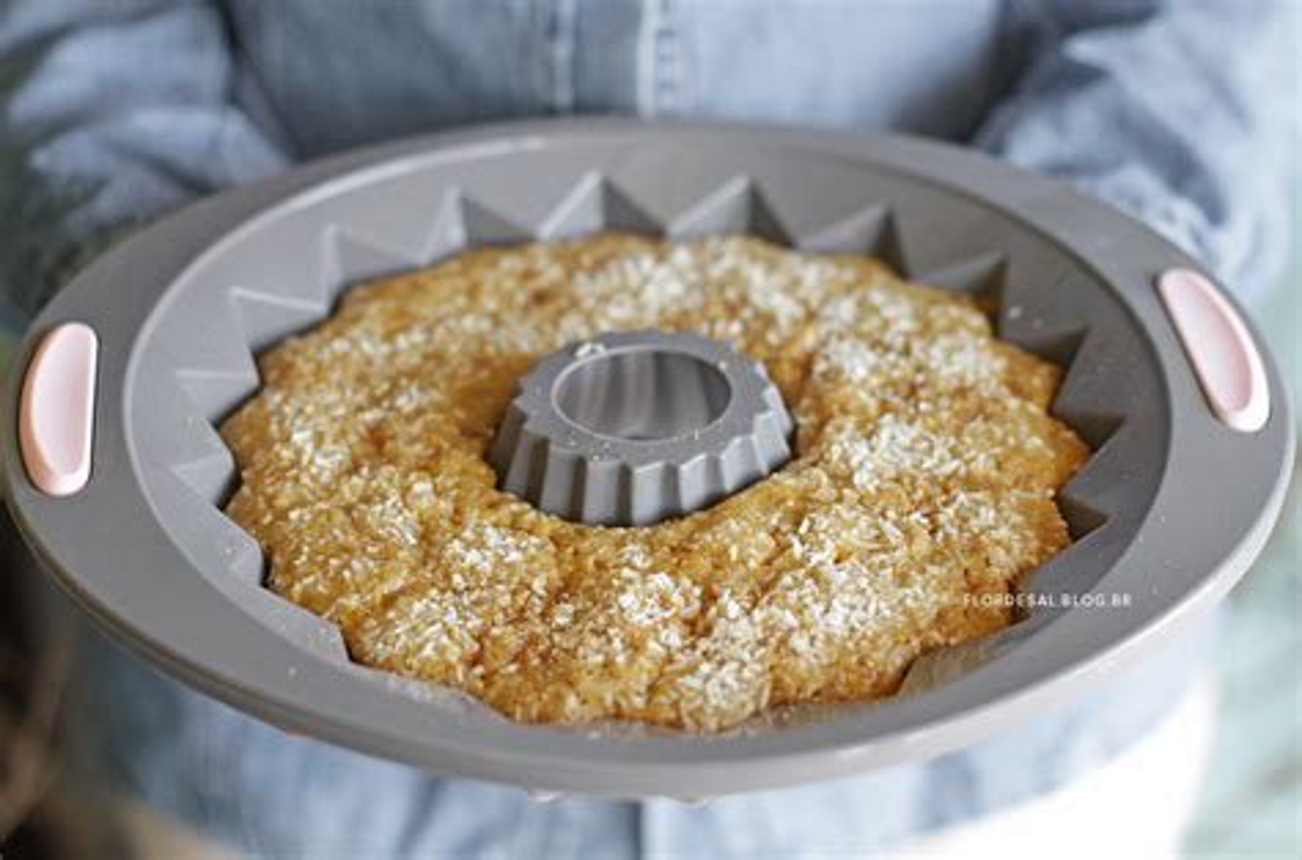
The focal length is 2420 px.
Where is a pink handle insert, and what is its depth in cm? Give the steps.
Pixel: (59, 410)
Opposite edges: (50, 493), (70, 322)
Size in pixels = sqrt((70 - 50)**2 + (493 - 322)**2) = 172 px
True size ~ 4.0 cm
Distance from the camera = focal length * true size / size in pixels = 2420 * 4.0 / 172 = 56.3 cm
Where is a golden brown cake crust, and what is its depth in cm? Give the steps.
Pixel: (677, 589)
Opposite edges: (240, 490), (1064, 482)
Size in pixels = sqrt((1064 - 240)**2 + (490 - 482)**2) = 824 px
True size ~ 19.6 cm
Distance from the camera = focal length * true size / size in pixels = 2420 * 19.6 / 824 = 57.6 cm
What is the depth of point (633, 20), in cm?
70.1
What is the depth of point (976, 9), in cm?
72.2
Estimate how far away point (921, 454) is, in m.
0.588
